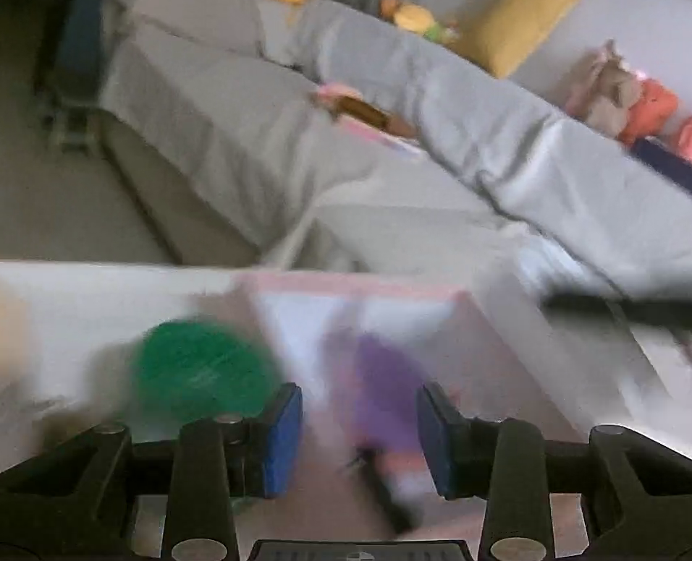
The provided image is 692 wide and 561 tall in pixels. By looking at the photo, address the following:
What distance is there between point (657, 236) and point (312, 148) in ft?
2.463

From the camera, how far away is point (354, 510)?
8.12 inches

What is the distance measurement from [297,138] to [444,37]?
81.1cm

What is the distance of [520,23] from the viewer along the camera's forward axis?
1319 millimetres

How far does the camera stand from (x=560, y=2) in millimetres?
1286

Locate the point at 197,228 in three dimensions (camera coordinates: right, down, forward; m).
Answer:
(-0.329, -0.114, 1.170)

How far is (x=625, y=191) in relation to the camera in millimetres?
1069

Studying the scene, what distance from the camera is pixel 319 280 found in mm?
352

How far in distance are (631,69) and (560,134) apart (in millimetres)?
263

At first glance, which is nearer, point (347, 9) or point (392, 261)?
point (392, 261)

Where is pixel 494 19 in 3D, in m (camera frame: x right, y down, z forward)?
(0.415, -0.735, 1.358)

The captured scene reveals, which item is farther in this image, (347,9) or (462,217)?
(347,9)

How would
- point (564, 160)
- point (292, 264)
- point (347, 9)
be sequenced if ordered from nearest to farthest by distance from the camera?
point (292, 264) < point (564, 160) < point (347, 9)

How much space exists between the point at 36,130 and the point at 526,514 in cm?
199.3

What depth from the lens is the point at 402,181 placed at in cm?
111.8

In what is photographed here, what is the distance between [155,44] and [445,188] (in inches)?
37.39

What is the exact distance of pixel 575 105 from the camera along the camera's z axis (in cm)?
127.9

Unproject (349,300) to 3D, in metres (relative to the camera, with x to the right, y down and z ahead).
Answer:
(0.003, 0.014, 0.375)

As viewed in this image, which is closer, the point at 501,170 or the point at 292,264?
the point at 292,264

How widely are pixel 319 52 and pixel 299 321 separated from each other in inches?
62.07

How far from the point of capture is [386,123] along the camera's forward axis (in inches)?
48.38

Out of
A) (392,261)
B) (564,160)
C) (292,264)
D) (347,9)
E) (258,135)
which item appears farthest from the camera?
(347,9)

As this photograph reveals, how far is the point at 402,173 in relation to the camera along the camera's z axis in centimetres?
115.7
